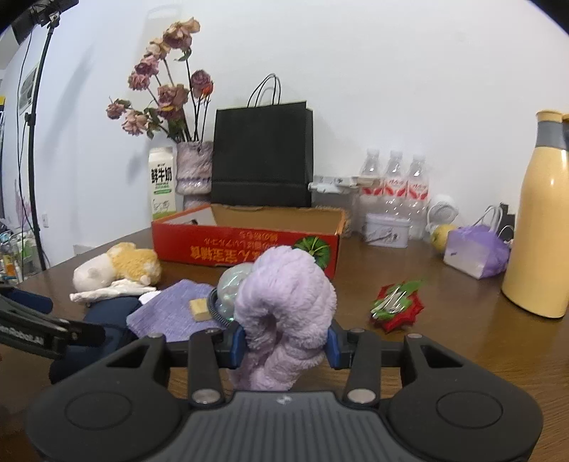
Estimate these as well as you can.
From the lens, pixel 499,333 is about 23.2 centimetres away.
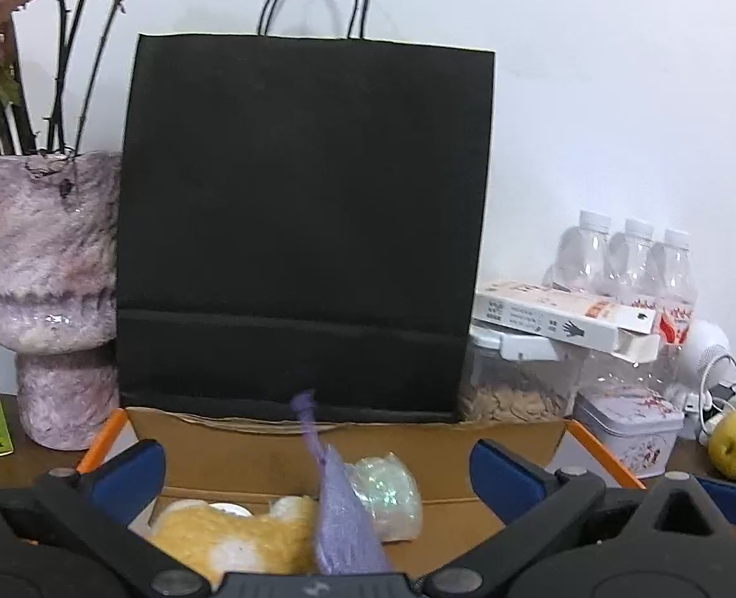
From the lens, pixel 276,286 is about 31.8 centimetres away.
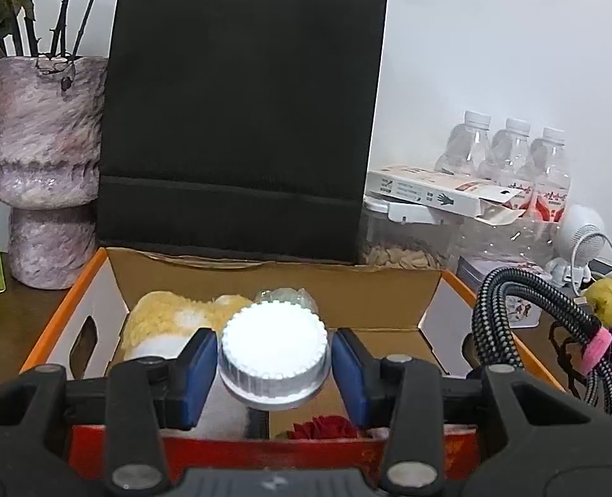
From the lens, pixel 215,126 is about 41.1 centimetres away.
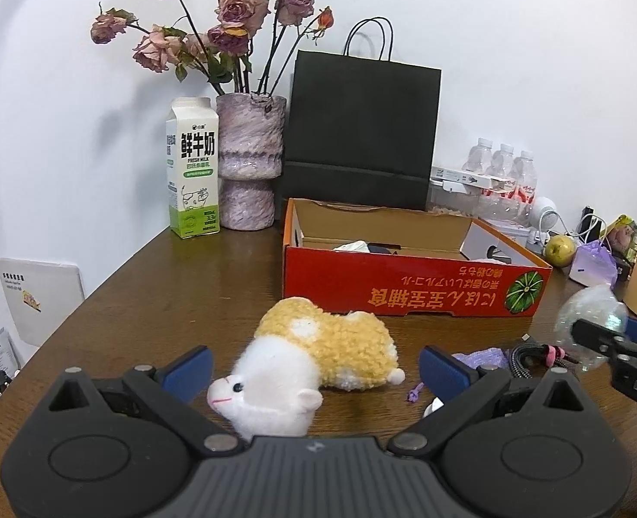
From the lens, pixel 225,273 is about 40.1 centimetres away.
